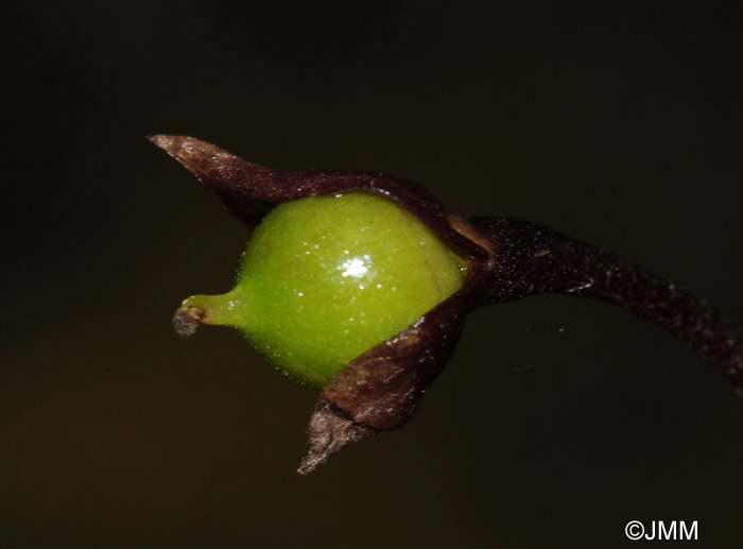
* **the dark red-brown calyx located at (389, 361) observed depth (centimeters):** 4
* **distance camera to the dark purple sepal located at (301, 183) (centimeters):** 4
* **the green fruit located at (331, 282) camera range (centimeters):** 4
